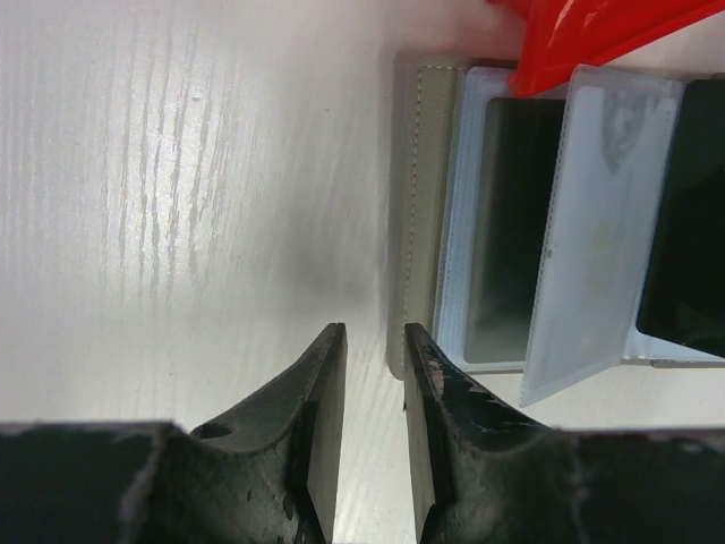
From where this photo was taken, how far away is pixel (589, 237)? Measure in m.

approximately 0.139 metres

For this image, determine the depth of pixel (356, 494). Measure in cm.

approximately 18.8 centimetres

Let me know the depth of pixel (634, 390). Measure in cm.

approximately 19.1 centimetres

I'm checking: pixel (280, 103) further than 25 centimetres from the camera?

no

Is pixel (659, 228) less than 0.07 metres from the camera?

no

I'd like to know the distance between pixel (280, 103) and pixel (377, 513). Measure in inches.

approximately 6.1 inches

